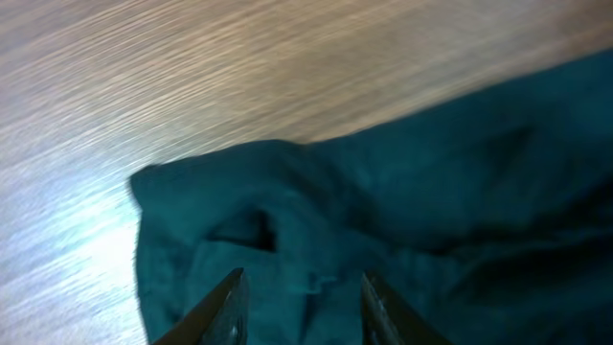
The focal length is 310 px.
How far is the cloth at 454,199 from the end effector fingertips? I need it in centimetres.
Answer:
About 13.3 centimetres.
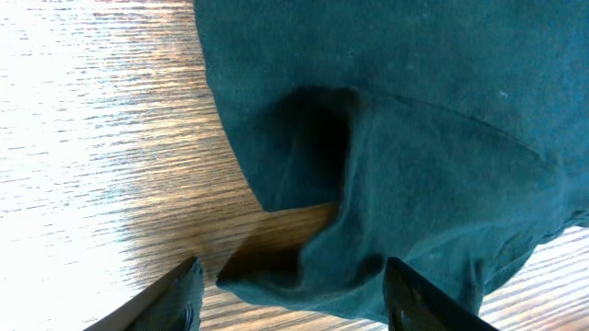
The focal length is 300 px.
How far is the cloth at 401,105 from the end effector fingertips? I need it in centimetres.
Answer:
About 6.6 centimetres.
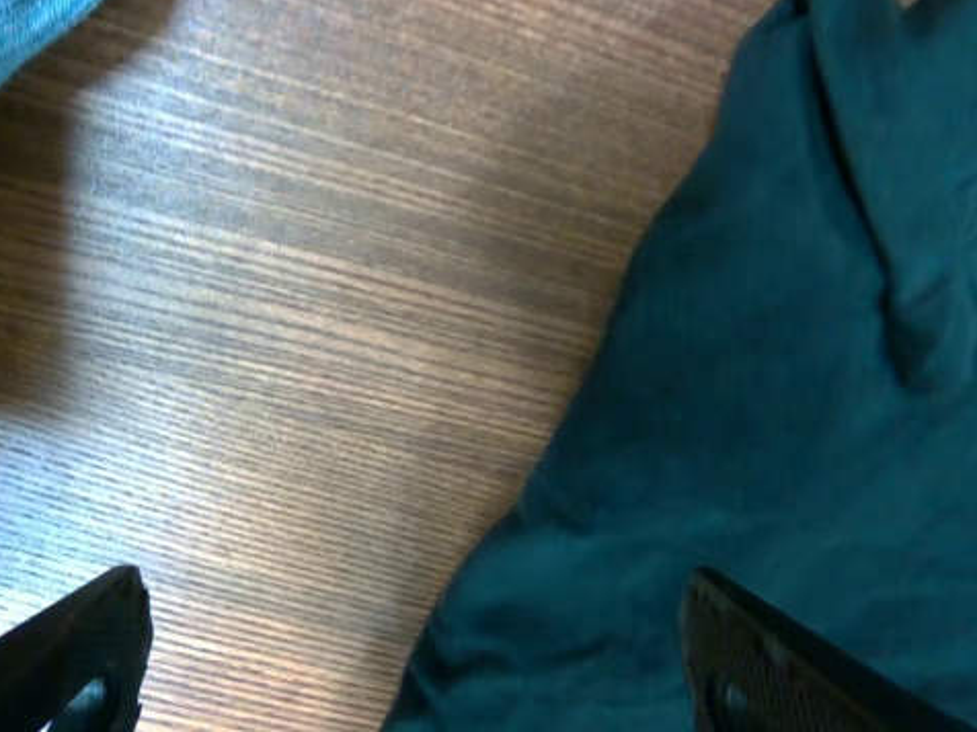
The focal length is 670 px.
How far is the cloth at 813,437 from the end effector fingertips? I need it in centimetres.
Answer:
About 12.6 centimetres.
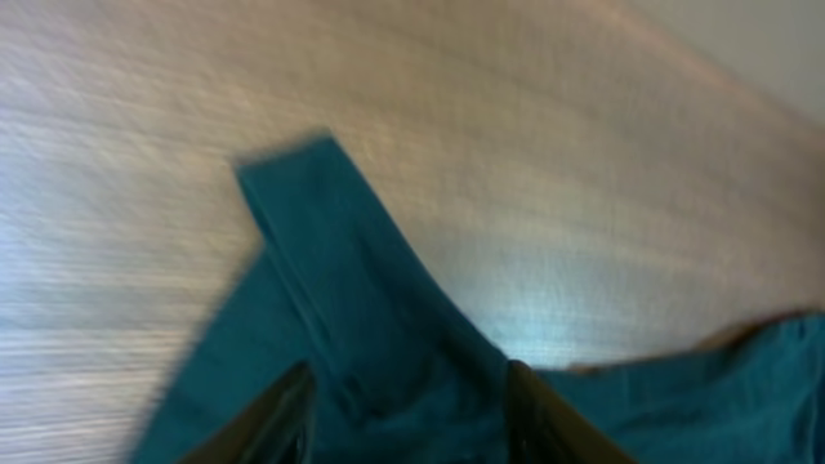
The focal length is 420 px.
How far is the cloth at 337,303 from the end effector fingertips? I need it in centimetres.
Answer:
About 8.0 centimetres.
